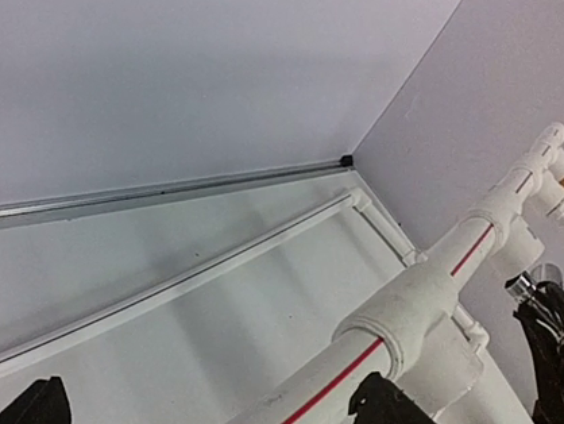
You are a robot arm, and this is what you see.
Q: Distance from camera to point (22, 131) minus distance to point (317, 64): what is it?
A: roughly -22.4cm
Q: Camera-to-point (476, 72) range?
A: roughly 80.3cm
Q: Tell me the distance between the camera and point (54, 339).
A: roughly 47.4cm
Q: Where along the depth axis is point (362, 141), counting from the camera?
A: roughly 102.9cm
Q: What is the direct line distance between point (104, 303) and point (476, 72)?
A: roughly 75.4cm
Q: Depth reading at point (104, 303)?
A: roughly 54.0cm
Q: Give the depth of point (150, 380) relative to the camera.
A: roughly 50.6cm
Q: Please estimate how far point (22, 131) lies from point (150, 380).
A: roughly 33.8cm
